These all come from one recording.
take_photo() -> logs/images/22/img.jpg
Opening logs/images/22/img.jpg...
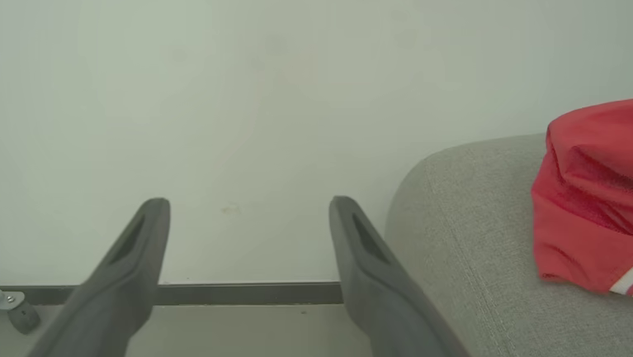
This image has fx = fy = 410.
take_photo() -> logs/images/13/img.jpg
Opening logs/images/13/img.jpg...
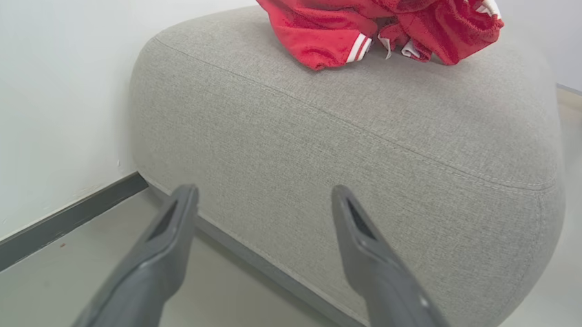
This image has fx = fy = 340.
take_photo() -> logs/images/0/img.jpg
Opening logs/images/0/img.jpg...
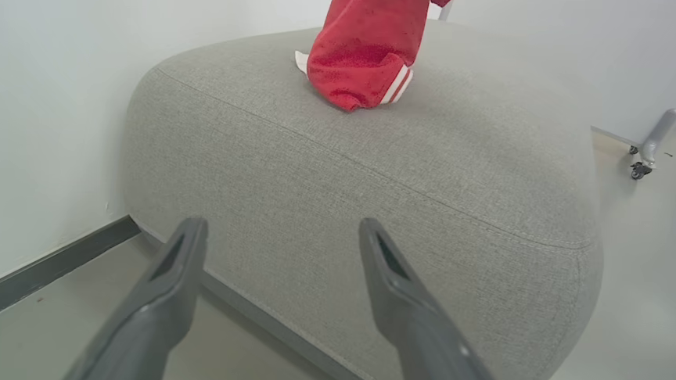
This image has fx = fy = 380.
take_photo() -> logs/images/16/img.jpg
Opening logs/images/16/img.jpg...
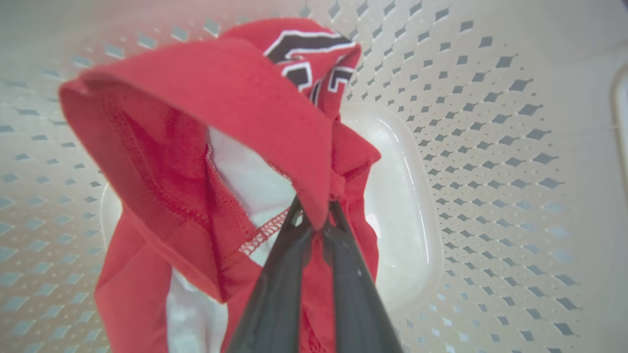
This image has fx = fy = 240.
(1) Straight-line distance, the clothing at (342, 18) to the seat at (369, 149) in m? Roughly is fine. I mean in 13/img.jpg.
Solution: Looks like 0.16 m.
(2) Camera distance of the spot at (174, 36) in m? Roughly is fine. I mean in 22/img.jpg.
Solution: Maybe 0.51 m.
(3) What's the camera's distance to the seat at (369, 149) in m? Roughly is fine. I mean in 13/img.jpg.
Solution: Close to 0.34 m.
